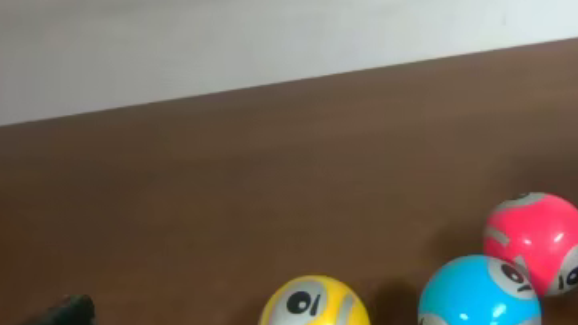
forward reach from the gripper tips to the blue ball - 10.3 centimeters
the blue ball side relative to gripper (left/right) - right
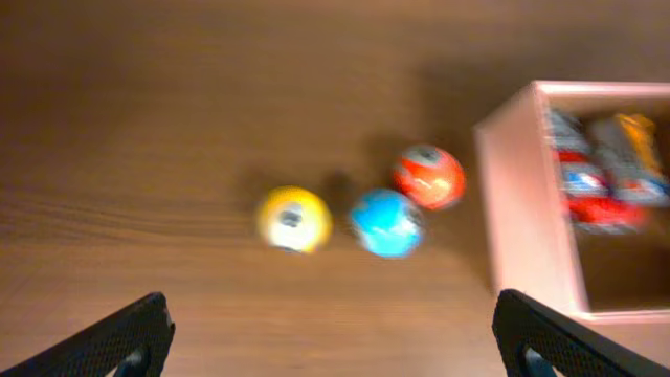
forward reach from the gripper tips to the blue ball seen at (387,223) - 18.0 centimeters
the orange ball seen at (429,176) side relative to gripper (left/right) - right
